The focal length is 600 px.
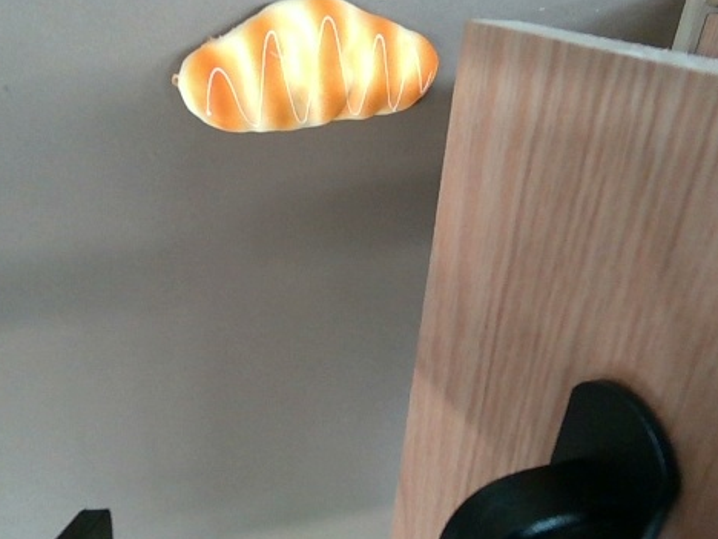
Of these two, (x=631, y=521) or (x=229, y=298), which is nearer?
(x=631, y=521)

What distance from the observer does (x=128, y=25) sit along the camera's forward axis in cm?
29.0

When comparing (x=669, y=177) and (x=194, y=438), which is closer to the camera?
(x=669, y=177)

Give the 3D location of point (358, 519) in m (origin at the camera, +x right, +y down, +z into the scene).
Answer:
(-0.001, 0.217, 0.506)

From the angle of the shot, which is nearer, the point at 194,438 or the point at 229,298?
the point at 229,298

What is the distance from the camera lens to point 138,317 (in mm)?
359

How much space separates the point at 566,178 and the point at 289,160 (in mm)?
219

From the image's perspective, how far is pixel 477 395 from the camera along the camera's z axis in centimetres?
19.1

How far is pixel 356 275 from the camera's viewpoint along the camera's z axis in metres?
0.394

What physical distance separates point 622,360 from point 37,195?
0.969ft

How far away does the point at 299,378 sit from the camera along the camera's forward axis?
16.46 inches

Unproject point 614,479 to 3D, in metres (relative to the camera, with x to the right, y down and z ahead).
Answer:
(0.056, 0.046, 0.131)

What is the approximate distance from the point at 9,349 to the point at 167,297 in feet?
0.322

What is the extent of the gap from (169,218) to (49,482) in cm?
21.2

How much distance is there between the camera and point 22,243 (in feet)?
1.044

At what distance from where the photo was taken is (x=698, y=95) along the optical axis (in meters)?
0.118

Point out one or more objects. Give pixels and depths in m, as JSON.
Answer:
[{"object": "toy bread roll", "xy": [304, 63], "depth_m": 0.288}, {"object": "handle", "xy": [619, 443], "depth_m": 0.130}]

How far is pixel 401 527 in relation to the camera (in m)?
0.256
